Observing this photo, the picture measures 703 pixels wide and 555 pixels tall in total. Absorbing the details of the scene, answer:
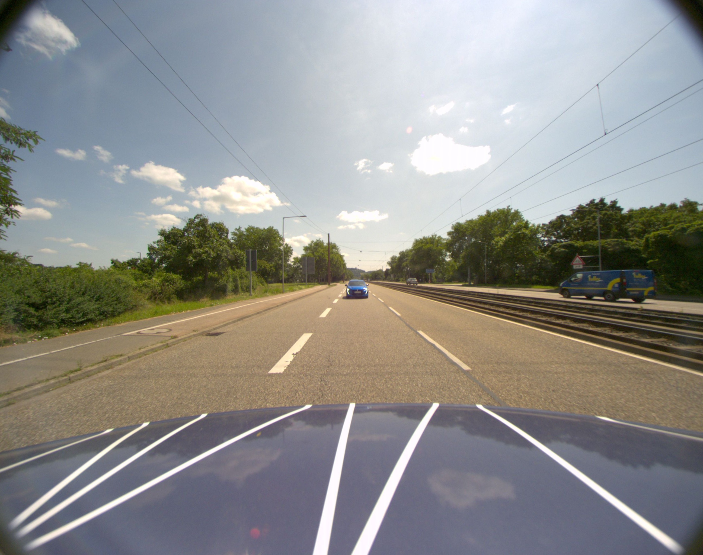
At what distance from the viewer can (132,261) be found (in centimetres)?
4165

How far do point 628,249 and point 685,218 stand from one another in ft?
45.2

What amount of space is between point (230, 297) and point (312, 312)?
9.54 meters

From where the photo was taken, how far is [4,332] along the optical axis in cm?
570

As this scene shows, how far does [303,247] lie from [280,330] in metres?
60.3

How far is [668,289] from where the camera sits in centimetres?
1292

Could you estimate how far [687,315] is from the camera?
33.0 feet

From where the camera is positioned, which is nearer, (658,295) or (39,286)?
(39,286)

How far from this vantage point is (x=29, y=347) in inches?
230

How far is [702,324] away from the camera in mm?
8124

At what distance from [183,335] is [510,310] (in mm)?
13887

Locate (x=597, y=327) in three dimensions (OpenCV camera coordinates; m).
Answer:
(7.80, 1.51, 7.86)

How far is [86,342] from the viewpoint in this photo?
6325 millimetres

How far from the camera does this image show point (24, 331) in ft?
21.9

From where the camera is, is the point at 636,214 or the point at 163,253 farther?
the point at 636,214

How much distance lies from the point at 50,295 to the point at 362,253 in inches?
2406

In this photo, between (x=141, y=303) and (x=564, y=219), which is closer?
(x=141, y=303)

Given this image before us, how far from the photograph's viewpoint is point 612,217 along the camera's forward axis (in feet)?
104

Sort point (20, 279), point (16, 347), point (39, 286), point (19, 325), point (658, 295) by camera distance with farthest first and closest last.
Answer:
point (658, 295)
point (20, 279)
point (39, 286)
point (19, 325)
point (16, 347)

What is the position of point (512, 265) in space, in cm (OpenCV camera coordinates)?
(2730, -243, 4219)

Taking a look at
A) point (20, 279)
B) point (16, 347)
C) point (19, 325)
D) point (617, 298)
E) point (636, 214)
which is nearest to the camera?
point (16, 347)

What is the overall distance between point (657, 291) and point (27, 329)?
25.0 metres

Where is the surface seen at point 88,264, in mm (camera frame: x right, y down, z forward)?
(-69785, -4135, 65125)
